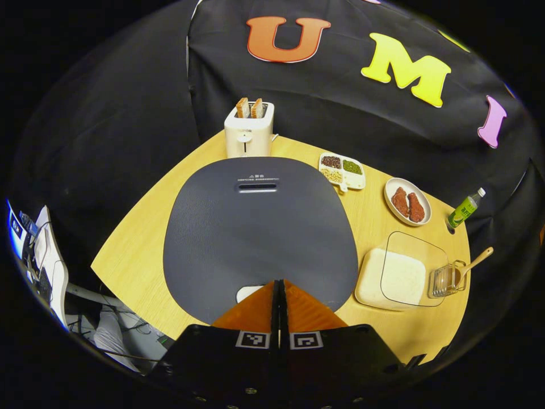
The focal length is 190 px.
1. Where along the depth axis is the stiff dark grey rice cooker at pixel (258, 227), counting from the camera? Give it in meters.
0.173 meters
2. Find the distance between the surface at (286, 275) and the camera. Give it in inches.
5.7 inches
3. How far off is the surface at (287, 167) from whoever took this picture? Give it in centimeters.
22.3 centimeters
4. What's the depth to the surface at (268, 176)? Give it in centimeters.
21.2 centimeters
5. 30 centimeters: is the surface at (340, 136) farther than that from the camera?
yes
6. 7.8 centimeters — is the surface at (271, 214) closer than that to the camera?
no
